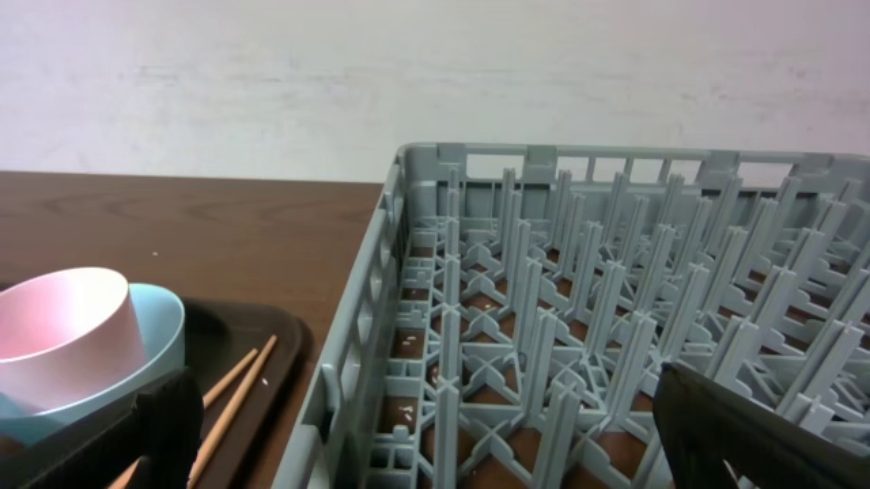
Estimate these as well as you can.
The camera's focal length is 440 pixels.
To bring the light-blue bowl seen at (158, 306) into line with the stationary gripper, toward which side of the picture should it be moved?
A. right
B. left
A. right
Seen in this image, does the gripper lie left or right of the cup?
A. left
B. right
B. right
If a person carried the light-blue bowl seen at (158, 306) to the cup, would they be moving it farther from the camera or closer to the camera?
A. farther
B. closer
B. closer
